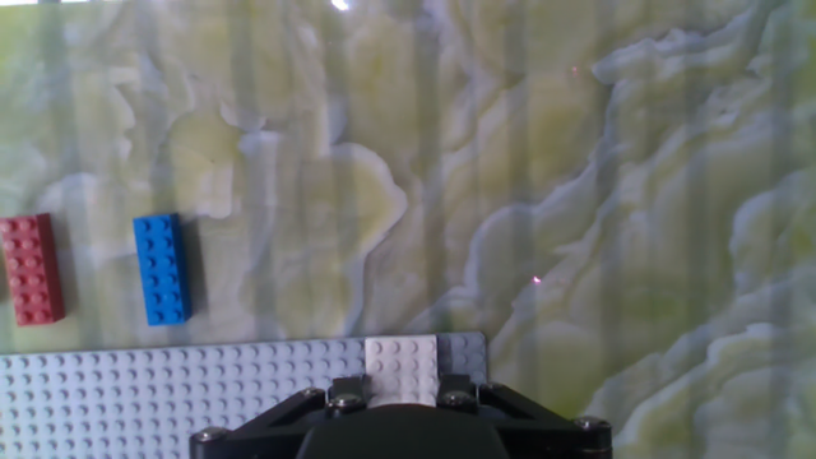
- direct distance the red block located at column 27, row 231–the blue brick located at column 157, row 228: 6 cm
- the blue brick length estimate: 5 cm
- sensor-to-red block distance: 25 cm
